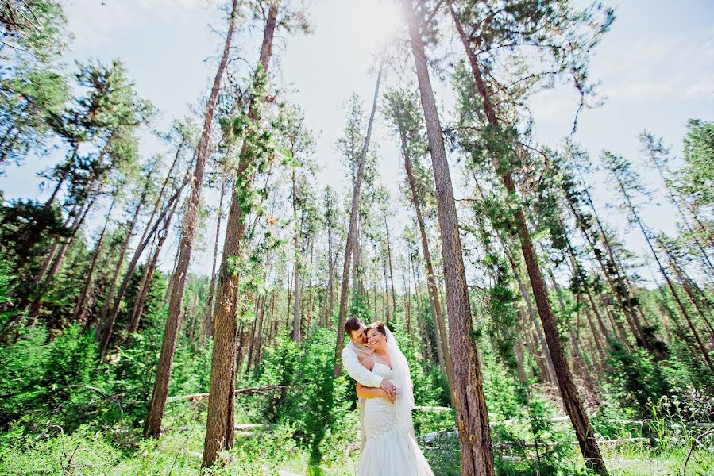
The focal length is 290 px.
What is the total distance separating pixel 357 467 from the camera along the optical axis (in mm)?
3293

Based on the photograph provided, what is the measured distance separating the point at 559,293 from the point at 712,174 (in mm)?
9742

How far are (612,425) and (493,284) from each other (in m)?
7.80

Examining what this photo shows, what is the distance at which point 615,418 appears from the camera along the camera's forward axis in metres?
9.20

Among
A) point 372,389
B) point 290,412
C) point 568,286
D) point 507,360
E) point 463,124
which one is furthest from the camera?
point 568,286

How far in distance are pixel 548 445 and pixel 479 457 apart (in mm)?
3430

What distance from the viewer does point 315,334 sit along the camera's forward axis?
1243 cm

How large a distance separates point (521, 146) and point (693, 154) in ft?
62.0

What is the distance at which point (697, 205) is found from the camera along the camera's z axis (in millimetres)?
17484

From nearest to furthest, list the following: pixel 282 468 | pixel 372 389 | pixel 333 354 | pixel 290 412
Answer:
pixel 372 389 < pixel 282 468 < pixel 290 412 < pixel 333 354

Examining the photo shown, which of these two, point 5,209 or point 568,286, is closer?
point 5,209

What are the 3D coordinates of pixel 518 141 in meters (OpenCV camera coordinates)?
(3.50, -2.09, 6.33)

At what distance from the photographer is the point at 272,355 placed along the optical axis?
32.8ft

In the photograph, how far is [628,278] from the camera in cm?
2159

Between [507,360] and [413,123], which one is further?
[413,123]

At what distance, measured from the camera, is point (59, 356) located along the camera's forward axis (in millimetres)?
9219

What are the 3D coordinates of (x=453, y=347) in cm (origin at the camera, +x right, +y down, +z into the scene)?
(142, 162, 429)

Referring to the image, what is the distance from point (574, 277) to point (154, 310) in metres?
20.8

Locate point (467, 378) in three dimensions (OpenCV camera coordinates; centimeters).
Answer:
(154, 196, 407)

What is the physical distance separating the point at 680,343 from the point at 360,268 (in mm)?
24384

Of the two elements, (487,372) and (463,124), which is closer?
(463,124)

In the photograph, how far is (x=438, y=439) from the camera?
786 cm

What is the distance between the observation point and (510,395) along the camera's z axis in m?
8.41
